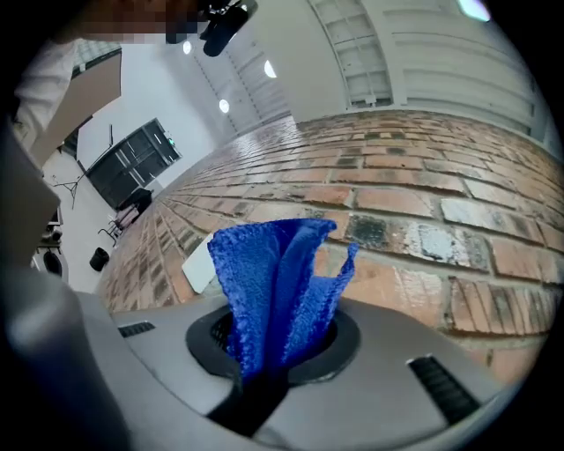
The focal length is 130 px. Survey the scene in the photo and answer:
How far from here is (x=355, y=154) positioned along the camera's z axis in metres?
0.27

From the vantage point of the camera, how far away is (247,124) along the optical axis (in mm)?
3461

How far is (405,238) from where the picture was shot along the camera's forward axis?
0.368ft

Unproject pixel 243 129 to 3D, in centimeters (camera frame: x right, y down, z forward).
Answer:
(-122.0, -288.0, 355.8)

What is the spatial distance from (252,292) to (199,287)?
0.493 ft

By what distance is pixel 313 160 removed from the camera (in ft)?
1.05

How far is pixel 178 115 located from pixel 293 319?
5306mm

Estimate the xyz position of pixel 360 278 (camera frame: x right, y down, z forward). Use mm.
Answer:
(73, 52, 109)

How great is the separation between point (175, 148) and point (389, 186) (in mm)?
4913

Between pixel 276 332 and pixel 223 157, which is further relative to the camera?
pixel 223 157

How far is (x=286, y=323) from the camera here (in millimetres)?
61

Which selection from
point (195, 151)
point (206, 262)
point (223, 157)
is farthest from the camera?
point (195, 151)

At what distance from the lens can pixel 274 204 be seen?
24.6cm

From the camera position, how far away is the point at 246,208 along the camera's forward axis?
0.920 ft

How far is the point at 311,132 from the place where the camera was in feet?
1.77

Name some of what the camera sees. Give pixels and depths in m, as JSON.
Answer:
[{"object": "blue cloth", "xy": [275, 286], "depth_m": 0.076}]

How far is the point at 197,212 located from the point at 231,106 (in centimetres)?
467.3

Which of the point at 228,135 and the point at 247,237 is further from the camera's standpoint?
the point at 228,135
